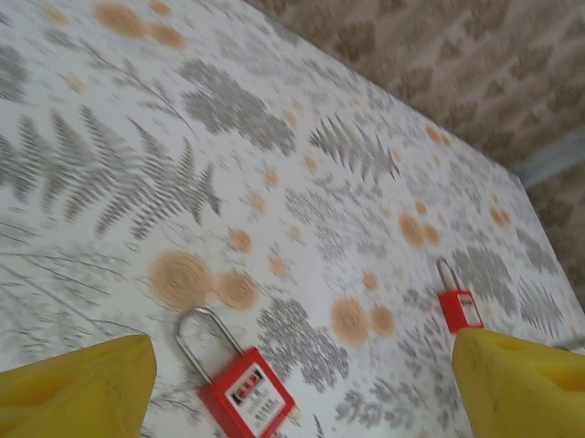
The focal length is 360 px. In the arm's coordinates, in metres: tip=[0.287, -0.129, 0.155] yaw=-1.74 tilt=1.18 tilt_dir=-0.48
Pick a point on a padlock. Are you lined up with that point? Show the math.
Padlock: at (247, 399)
Where the gripper would land if lowered straight down: (145, 412)
Error right in the picture ≈ 0.049 m
Error up in the picture ≈ 0.007 m
Picture right, in the arm's axes = (cos(yaw), sin(yaw)) = (cos(-1.74), sin(-1.74)) = (-0.168, -0.986)
Picture up, in the arm's axes = (-sin(yaw), cos(yaw)) = (0.986, -0.168)
Move = error right × picture right + error up × picture up = 0.049 × (-0.168, -0.986) + 0.007 × (0.986, -0.168) = (-0.001, -0.049) m
New position = tip + move = (0.287, -0.129) + (-0.001, -0.049) = (0.286, -0.178) m
Length of the move = √((-0.001)² + (-0.049)²) = 0.049 m
Lined up (within 0.02 m)? 0.049 ≥ 0.02, so no
